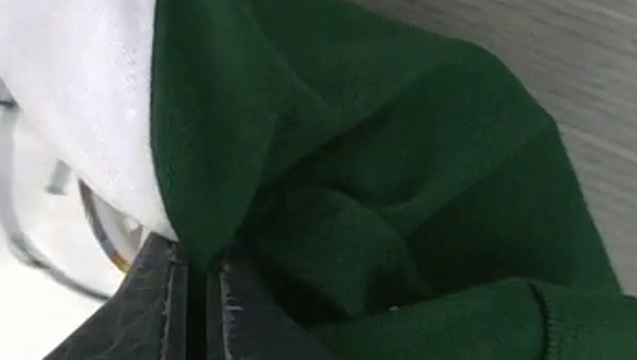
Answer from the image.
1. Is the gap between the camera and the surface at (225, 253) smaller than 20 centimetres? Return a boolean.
true
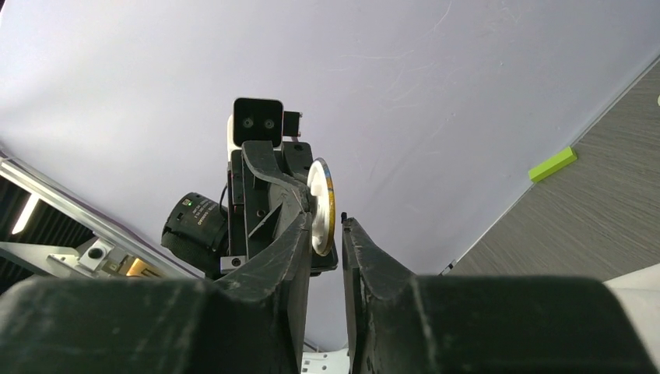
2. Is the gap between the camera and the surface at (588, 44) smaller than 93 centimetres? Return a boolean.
true
